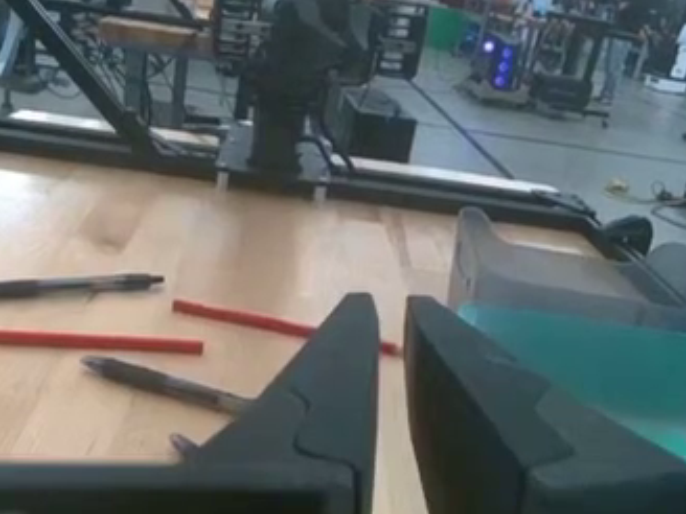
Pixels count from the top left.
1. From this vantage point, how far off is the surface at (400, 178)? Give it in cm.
The depth is 82.0 cm.
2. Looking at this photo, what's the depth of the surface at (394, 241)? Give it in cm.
That's 68.1 cm.
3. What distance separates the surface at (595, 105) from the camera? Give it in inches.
It's about 192.8 in away.
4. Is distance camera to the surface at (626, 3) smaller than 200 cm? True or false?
false
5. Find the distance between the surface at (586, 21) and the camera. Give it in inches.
183.7 in from the camera.
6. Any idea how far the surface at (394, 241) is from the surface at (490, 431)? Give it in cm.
~61.4 cm
